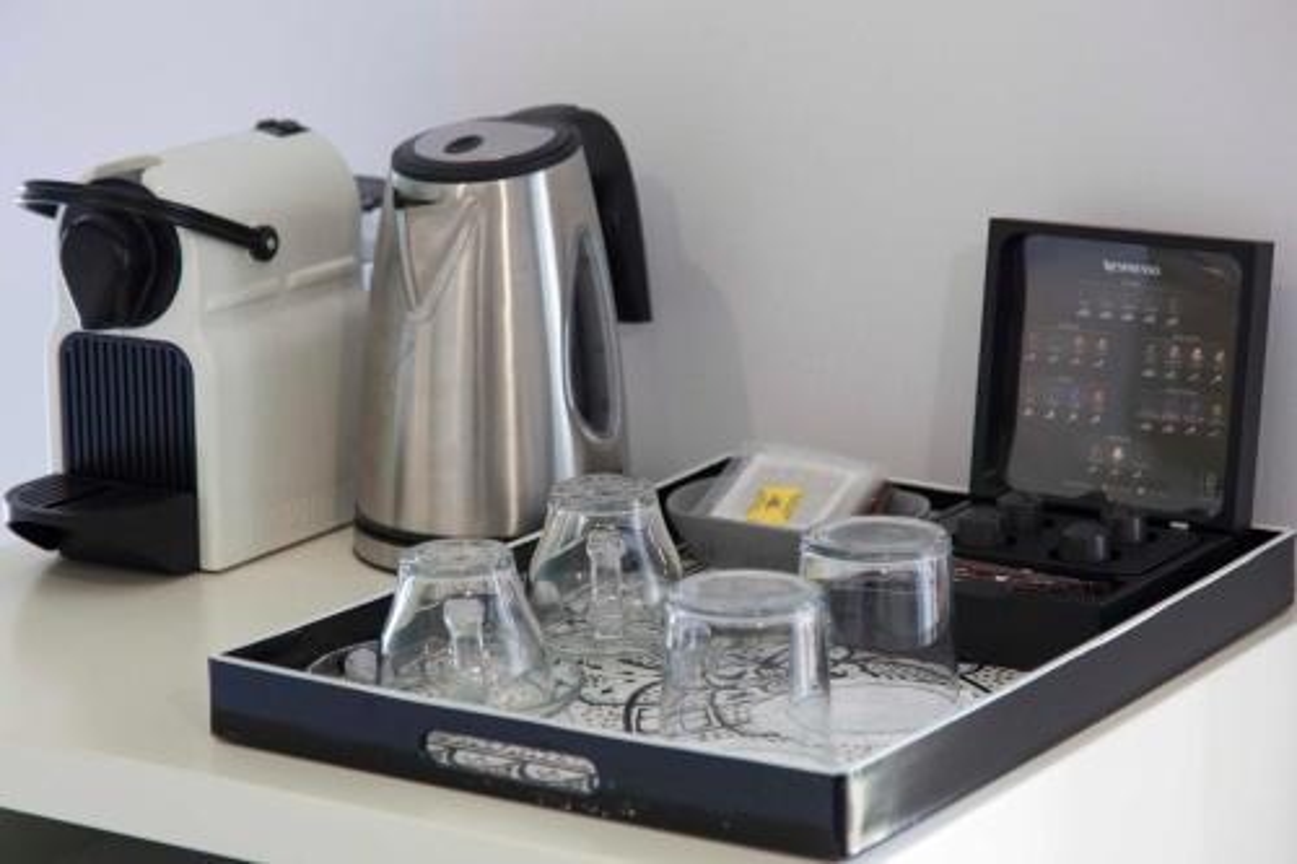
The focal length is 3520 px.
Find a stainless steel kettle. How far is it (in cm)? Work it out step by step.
Location: (496, 325)
Opposite edges: (392, 564), (553, 107)
Size in the image = sqrt((553 - 392)**2 + (564 - 107)**2) = 485 px
True size ~ 24.9 cm
Depth = focal length * true size / size in the image = 3520 * 24.9 / 485 = 180.7 cm
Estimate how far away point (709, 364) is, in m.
1.972
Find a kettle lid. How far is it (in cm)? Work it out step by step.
Location: (483, 151)
Opposite edges: (392, 162), (579, 141)
Size in the image = sqrt((579 - 392)**2 + (162 - 141)**2) = 188 px
True size ~ 9.6 cm
Depth = focal length * true size / size in the image = 3520 * 9.6 / 188 = 179.7 cm
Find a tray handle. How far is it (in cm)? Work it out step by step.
Location: (512, 761)
Opposite edges: (424, 743), (597, 779)
Size in the image = sqrt((597 - 424)**2 + (779 - 743)**2) = 177 px
True size ~ 7.7 cm
Depth = focal length * true size / size in the image = 3520 * 7.7 / 177 = 153.1 cm
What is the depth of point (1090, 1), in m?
1.797
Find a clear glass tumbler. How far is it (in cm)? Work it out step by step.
Location: (885, 621)
Opposite edges: (870, 517), (901, 732)
Size in the image = sqrt((901 - 870)**2 + (732 - 517)**2) = 217 px
True size ~ 10.1 cm
Depth = focal length * true size / size in the image = 3520 * 10.1 / 217 = 163.8 cm
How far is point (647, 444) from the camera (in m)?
2.009
